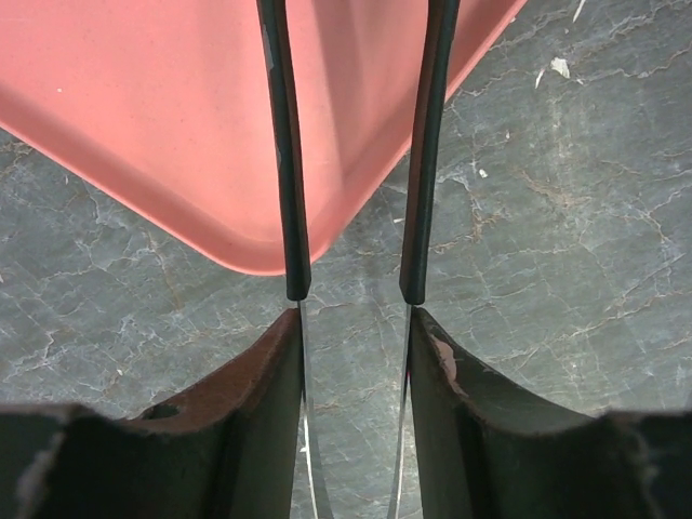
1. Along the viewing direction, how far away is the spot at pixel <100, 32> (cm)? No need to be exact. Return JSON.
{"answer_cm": 16}
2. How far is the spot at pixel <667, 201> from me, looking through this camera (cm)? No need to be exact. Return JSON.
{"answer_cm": 17}
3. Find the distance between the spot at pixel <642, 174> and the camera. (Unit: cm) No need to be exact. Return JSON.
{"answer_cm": 16}
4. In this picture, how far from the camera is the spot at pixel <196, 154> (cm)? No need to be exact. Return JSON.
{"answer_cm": 18}
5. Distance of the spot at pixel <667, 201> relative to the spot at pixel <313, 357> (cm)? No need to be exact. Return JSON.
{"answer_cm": 16}
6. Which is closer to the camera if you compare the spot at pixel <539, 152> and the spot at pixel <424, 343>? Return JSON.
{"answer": "spot at pixel <424, 343>"}
